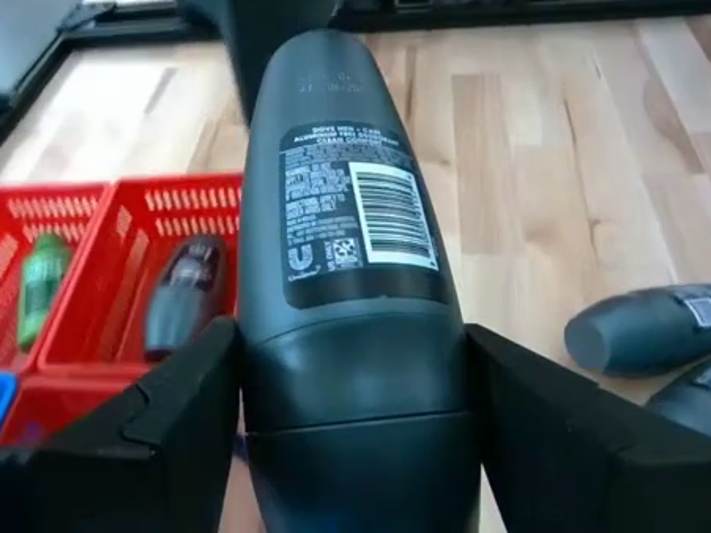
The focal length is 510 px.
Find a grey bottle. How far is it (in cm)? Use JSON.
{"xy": [182, 287], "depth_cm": 32.2}
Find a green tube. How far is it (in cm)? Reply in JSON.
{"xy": [41, 281], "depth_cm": 35.6}
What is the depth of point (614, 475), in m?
0.059
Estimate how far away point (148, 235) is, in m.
0.388
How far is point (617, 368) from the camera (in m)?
0.262
